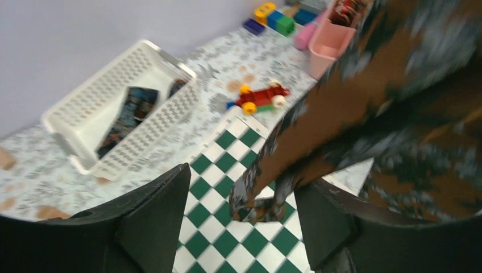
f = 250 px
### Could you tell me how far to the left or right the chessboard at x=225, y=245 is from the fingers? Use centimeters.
2.8 cm left or so.

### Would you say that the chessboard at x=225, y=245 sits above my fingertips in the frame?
No.

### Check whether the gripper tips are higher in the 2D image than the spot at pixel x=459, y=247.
Yes.

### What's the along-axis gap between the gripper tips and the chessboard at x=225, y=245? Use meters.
0.052 m from the fingertips.

